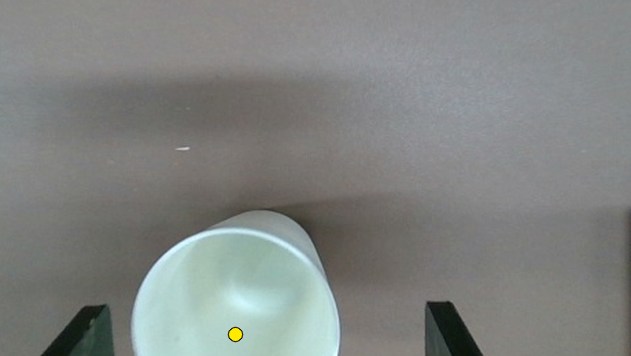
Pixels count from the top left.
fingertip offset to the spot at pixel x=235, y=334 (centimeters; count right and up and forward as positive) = [-2.0, -4.8, 7.4]
